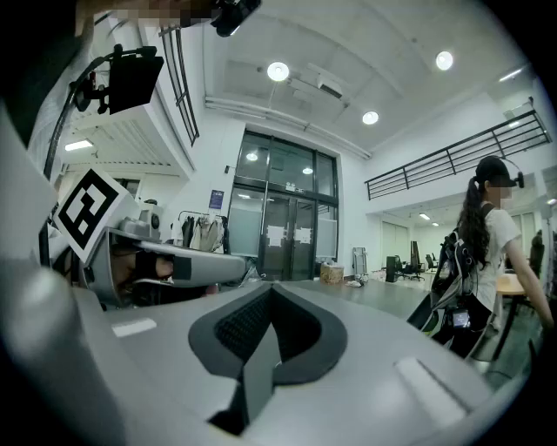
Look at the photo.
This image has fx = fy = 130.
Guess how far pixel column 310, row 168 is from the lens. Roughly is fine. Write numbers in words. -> four hundred thirty-five centimetres
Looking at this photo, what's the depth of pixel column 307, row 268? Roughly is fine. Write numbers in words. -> three hundred seventy-five centimetres
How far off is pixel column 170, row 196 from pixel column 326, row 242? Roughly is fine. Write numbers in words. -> four hundred sixty-one centimetres
